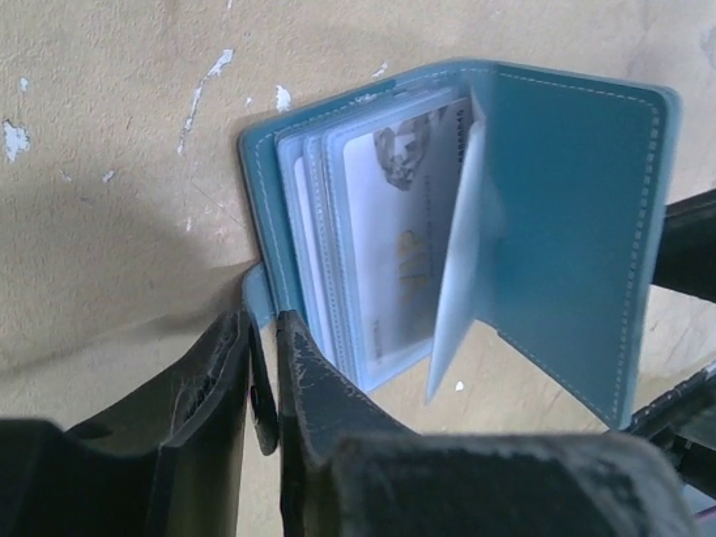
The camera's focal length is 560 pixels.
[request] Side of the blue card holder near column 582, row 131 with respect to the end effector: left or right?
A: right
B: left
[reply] A
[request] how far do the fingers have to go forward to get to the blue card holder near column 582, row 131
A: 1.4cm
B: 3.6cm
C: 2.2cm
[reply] B
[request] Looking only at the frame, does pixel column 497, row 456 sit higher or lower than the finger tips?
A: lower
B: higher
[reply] A
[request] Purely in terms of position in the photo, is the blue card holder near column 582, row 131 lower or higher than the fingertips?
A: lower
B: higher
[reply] B
